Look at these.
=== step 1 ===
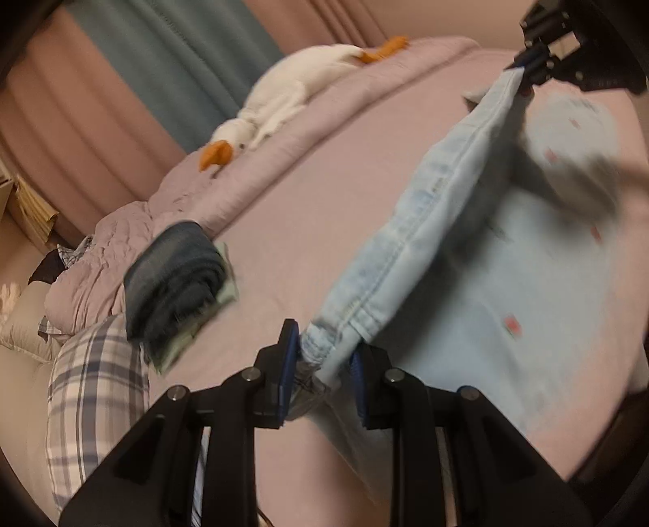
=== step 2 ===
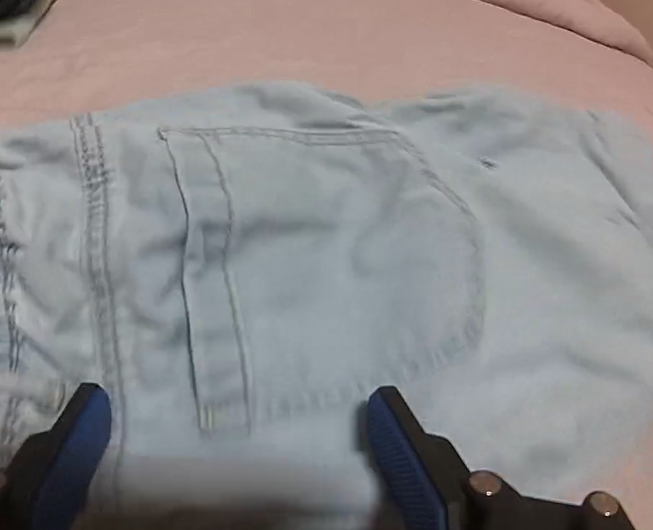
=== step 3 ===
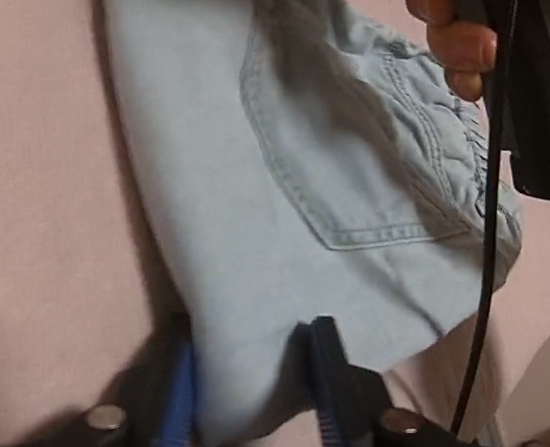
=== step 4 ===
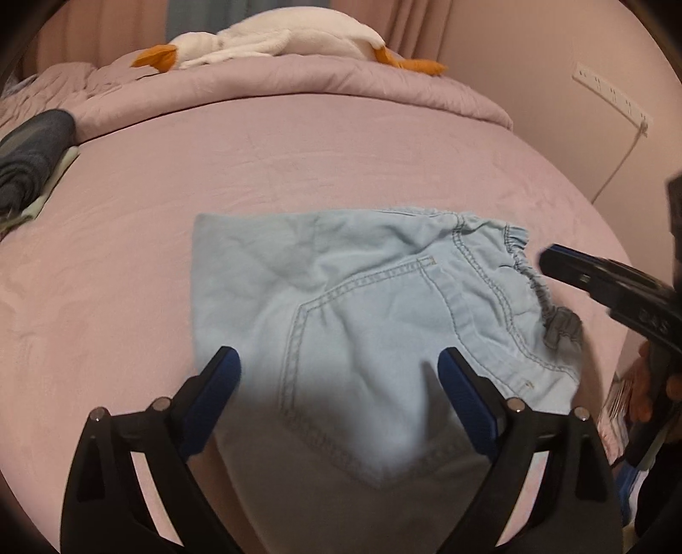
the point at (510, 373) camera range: 11.3 cm
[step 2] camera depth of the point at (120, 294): 11.1 cm
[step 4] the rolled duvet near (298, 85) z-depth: 39.8 cm
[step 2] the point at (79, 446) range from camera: 7.8 cm
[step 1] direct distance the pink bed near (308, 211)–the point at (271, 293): 15.4 cm
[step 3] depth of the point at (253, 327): 11.2 cm
